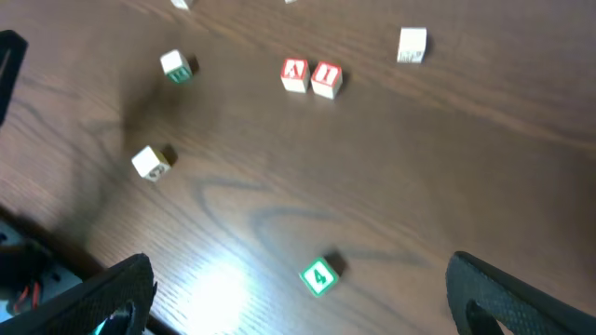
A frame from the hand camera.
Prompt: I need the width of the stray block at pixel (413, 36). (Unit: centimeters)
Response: 3.2

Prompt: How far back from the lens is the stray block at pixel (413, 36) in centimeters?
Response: 37.1

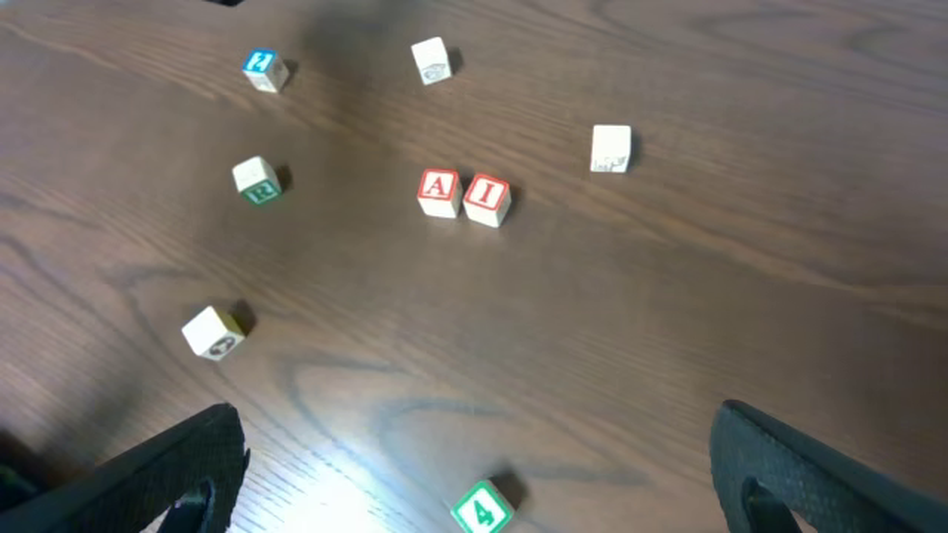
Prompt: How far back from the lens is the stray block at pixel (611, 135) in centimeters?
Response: 40.6

